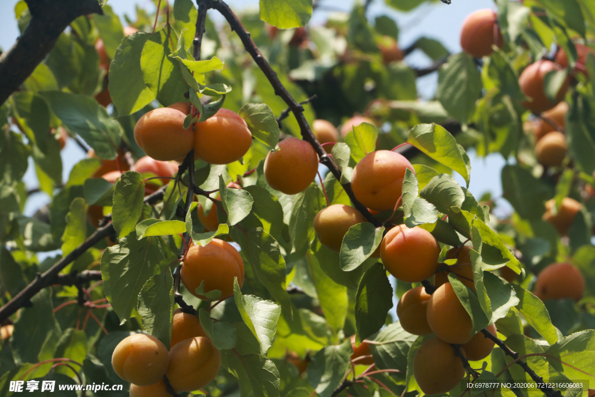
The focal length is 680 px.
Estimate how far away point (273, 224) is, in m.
0.55
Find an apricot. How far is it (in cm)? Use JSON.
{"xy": [448, 316], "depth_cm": 47.5}
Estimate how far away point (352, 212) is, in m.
0.52
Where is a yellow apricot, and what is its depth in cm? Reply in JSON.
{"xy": [212, 268], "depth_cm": 45.8}
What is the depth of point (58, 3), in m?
0.64
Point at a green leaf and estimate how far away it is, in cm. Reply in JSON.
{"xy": [129, 271], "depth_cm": 51.3}
